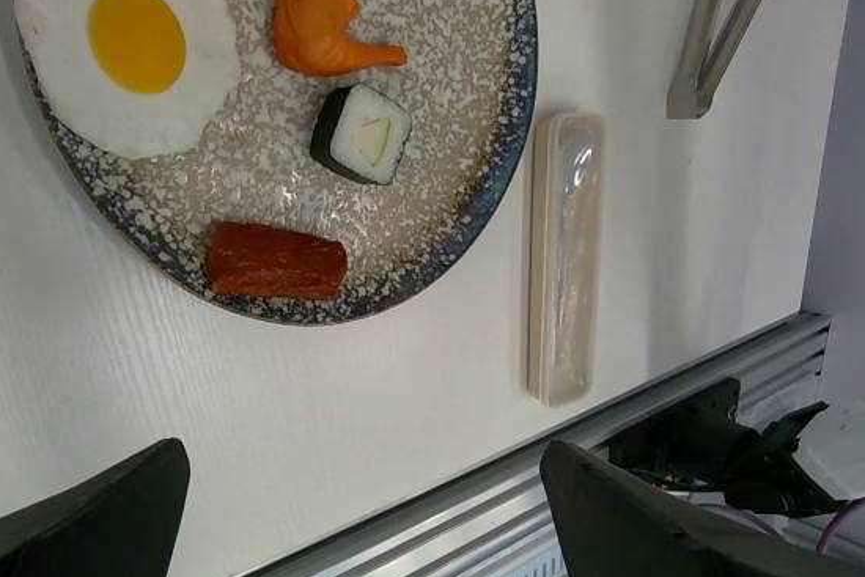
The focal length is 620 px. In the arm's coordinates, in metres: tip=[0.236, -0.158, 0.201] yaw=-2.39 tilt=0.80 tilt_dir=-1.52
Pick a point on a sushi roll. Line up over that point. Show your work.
Sushi roll: pixel (362, 132)
Spot straight below the gripper: (159, 322)
Offset right in the picture: about 0.098 m
Offset up in the picture: about 0.090 m
Picture right, in the arm's axes = (cos(yaw), sin(yaw)) = (cos(-2.39), sin(-2.39)) = (-0.731, -0.683)
Picture up, in the arm's axes = (-sin(yaw), cos(yaw)) = (0.683, -0.731)
Move = offset right * picture right + offset up * picture up = 0.098 * (-0.731, -0.683) + 0.090 * (0.683, -0.731) = (-0.010, -0.133) m
New position = tip + move = (0.236, -0.158) + (-0.010, -0.133) = (0.226, -0.291) m
Distance to move = sqrt((-0.010)^2 + (-0.133)^2) = 0.133 m
Lined up before the move (within 0.02 m)? 0.133 >= 0.02, so no
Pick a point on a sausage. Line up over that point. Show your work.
Sausage: pixel (253, 260)
Spot straight below the gripper: (159, 322)
Offset right in the picture: about 0.040 m
Offset up in the picture: about 0.030 m
Picture right, in the arm's axes = (cos(yaw), sin(yaw)) = (cos(-2.39), sin(-2.39)) = (-0.731, -0.683)
Picture up, in the arm's axes = (-sin(yaw), cos(yaw)) = (0.683, -0.731)
Move = offset right * picture right + offset up * picture up = 0.040 * (-0.731, -0.683) + 0.030 * (0.683, -0.731) = (-0.009, -0.049) m
New position = tip + move = (0.236, -0.158) + (-0.009, -0.049) = (0.227, -0.207) m
Distance to move = sqrt((-0.009)^2 + (-0.049)^2) = 0.050 m
Lined up before the move (within 0.02 m)? 0.050 >= 0.02, so no
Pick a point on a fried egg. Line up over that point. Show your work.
Fried egg: pixel (139, 69)
Spot straight below the gripper: (159, 322)
Offset right in the picture: about -0.004 m
Offset up in the picture: about 0.110 m
Picture right, in the arm's axes = (cos(yaw), sin(yaw)) = (cos(-2.39), sin(-2.39)) = (-0.731, -0.683)
Picture up, in the arm's axes = (-sin(yaw), cos(yaw)) = (0.683, -0.731)
Move = offset right * picture right + offset up * picture up = -0.004 * (-0.731, -0.683) + 0.110 * (0.683, -0.731) = (0.078, -0.078) m
New position = tip + move = (0.236, -0.158) + (0.078, -0.078) = (0.314, -0.236) m
Distance to move = sqrt(0.078^2 + (-0.078)^2) = 0.110 m
Lined up before the move (within 0.02 m)? 0.110 >= 0.02, so no
